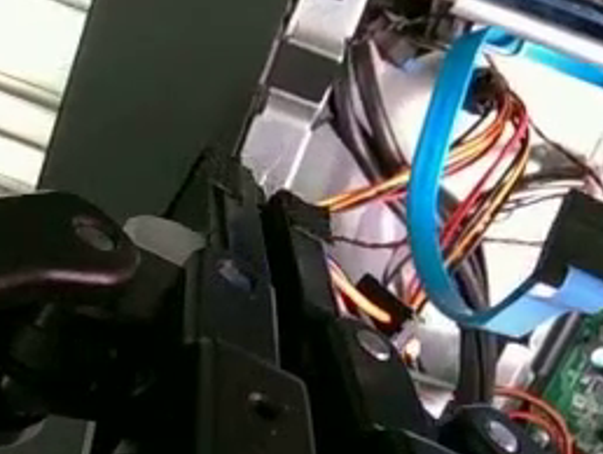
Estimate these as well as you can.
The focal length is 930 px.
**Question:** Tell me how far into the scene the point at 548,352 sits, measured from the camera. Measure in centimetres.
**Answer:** 37.4 cm

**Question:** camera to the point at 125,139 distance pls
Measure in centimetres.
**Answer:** 18.1 cm

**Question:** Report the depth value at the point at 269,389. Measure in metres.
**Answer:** 0.095 m

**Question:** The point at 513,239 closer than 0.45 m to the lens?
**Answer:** yes

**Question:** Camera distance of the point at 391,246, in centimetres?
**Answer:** 35.3 cm

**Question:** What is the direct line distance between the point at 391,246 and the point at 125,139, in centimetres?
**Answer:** 18.6 cm

